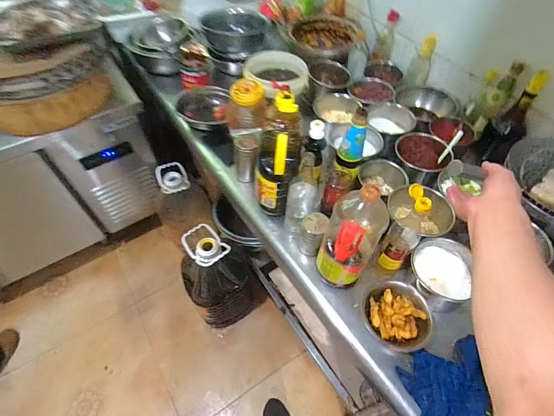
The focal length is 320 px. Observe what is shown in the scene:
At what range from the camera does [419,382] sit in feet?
2.080

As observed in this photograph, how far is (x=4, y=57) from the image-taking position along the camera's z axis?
889 mm

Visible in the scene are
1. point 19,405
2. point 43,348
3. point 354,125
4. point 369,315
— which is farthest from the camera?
point 43,348

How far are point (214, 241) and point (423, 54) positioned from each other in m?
0.990

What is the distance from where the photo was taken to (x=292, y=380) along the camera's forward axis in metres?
1.339

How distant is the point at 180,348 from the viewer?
1354 mm

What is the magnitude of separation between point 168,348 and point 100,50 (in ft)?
3.792

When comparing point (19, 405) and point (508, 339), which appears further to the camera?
point (19, 405)

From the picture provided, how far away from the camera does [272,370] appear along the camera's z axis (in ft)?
4.416

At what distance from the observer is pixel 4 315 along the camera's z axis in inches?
55.56

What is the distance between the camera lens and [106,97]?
107.7 cm

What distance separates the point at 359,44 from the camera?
108.4 centimetres

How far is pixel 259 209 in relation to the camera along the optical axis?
2.883 ft

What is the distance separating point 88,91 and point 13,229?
0.741 meters

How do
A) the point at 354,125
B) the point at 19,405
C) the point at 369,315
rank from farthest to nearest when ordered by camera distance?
the point at 19,405, the point at 354,125, the point at 369,315

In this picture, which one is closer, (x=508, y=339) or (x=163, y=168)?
(x=508, y=339)

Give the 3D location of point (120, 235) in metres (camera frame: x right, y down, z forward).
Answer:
(-0.770, 0.135, 1.572)

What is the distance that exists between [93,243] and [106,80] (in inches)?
33.04

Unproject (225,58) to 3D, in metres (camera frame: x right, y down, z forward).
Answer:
(-0.201, -0.581, 1.246)

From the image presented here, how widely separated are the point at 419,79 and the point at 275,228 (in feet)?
2.608

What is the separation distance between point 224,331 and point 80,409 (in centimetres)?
60.6

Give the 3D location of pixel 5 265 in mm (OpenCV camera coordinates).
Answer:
(-1199, 252, 1409)

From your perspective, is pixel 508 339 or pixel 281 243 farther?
pixel 281 243
